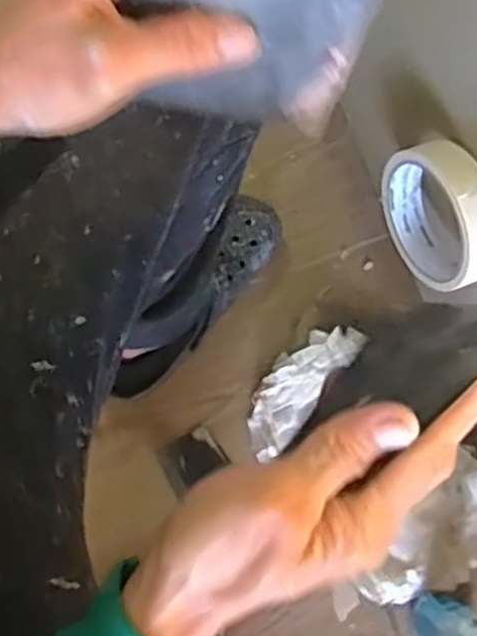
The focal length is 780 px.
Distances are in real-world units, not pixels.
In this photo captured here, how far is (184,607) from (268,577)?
0.117 ft

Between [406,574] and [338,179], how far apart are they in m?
0.417

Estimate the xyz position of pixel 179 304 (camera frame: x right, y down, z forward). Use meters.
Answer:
(-0.053, -0.012, 0.680)

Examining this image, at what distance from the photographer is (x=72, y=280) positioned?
0.442 meters

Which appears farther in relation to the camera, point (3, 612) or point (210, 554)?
point (3, 612)

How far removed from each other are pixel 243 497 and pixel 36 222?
0.216 metres

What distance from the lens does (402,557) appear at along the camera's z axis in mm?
782

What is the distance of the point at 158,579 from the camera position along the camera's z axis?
0.301m

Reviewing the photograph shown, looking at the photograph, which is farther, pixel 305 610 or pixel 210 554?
pixel 305 610

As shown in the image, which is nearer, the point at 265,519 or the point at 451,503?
the point at 265,519

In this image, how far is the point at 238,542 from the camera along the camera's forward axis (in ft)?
0.956

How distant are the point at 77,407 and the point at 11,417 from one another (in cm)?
4.0

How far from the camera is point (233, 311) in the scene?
86.4 centimetres

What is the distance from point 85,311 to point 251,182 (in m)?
0.457

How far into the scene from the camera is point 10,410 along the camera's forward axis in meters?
0.445

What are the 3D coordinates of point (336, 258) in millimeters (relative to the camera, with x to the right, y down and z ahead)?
(103, -66, 853)

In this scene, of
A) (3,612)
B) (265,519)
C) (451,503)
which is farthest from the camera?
(451,503)

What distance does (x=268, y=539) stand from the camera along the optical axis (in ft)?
0.945

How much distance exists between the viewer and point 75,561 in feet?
1.477

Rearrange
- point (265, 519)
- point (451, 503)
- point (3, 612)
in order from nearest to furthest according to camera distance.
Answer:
point (265, 519) < point (3, 612) < point (451, 503)

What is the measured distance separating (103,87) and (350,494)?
0.178 meters

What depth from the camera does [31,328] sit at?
0.443 m

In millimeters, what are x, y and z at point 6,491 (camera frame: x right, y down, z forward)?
(-132, 98, 441)
